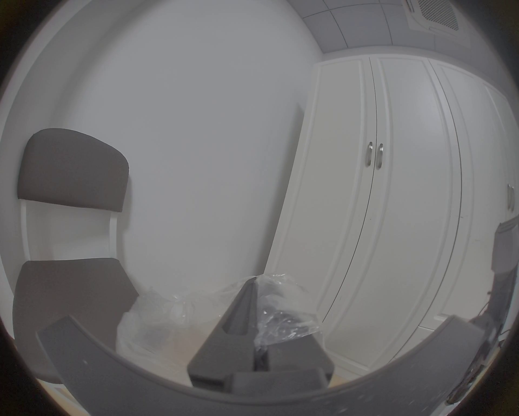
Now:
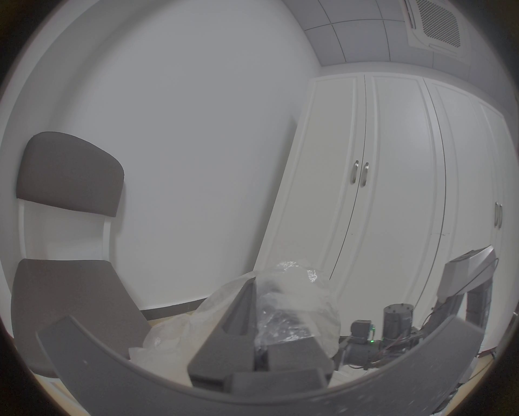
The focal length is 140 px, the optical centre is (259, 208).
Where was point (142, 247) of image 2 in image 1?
[151, 243]
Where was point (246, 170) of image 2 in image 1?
[255, 159]
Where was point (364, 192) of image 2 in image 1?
[380, 175]
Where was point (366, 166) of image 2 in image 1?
[381, 147]
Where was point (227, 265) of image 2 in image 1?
[240, 258]
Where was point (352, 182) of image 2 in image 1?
[367, 165]
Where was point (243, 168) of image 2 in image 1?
[252, 157]
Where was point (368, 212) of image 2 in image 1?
[385, 195]
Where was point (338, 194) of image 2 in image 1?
[353, 178]
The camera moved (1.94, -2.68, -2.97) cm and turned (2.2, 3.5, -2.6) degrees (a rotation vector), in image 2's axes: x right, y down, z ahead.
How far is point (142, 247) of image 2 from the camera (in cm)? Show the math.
In image 1: (151, 243)
Lens distortion: too large to triangulate
Depth by eye ≈ 47.7 cm
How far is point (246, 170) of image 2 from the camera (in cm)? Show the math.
In image 1: (255, 159)
Lens distortion: small
Corrected for the turn = (255, 159) rotated by (-2.2, -3.5, 2.6) degrees = (249, 164)
Disparity in y = 164 - 170 = -6 px, too small to triangulate
Depth by eye ≈ 83.2 cm
